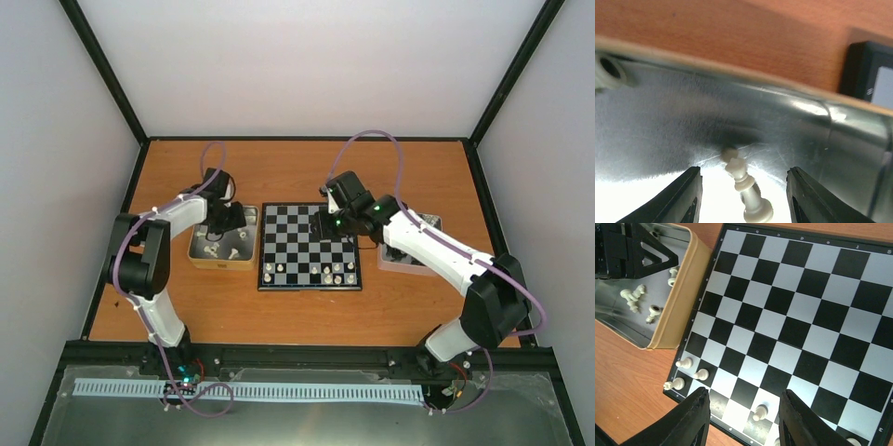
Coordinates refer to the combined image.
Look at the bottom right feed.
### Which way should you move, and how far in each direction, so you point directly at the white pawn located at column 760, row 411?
1.7 centimetres to the right, 11.1 centimetres down

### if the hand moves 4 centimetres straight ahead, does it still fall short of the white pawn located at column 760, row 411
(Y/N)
Y

